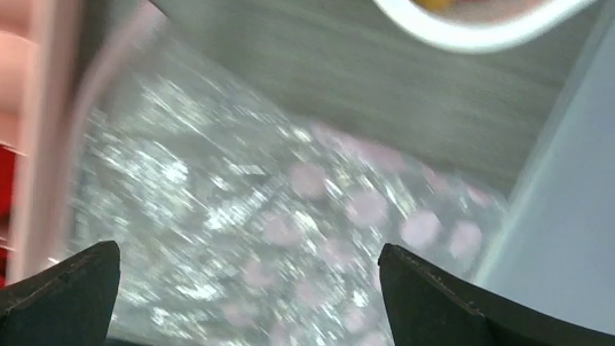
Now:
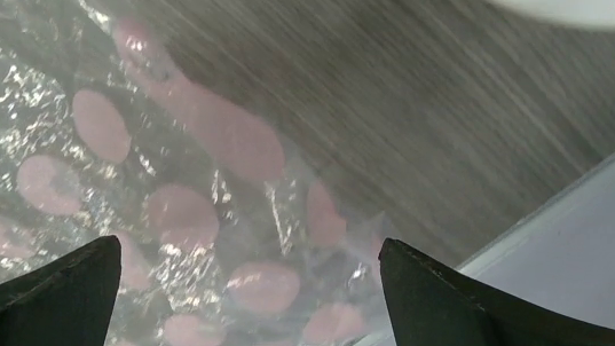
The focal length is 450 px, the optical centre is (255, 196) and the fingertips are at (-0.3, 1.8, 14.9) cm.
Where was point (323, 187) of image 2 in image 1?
[427, 166]
